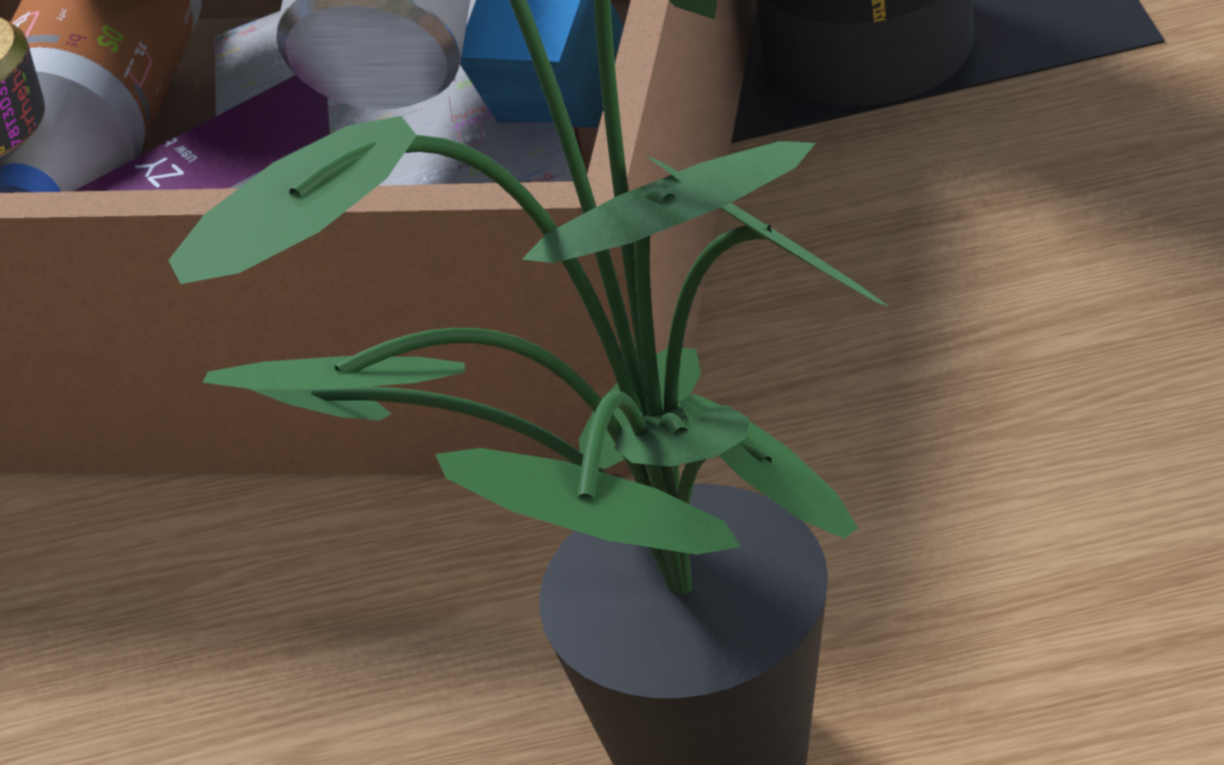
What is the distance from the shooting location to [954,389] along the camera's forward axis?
2.952ft

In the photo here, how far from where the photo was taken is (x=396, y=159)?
0.554 m

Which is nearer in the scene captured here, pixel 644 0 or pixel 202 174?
pixel 644 0

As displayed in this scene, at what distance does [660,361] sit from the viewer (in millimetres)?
728

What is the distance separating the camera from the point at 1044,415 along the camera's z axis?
2.900 ft

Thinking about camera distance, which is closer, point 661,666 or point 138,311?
point 661,666

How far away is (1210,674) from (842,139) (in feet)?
1.017

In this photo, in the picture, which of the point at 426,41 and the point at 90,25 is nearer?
the point at 426,41

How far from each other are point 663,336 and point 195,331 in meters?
0.161

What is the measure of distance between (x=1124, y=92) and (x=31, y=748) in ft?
1.619

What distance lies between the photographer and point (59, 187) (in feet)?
3.233

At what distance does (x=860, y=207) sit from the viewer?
0.983 meters

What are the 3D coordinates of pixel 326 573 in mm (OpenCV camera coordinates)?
(-99, 66, 877)

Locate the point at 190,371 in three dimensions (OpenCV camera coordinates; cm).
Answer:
(-14.7, -0.4, 88.7)

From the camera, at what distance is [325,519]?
2.942 ft

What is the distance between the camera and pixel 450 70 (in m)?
0.908

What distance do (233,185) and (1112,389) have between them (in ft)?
1.122
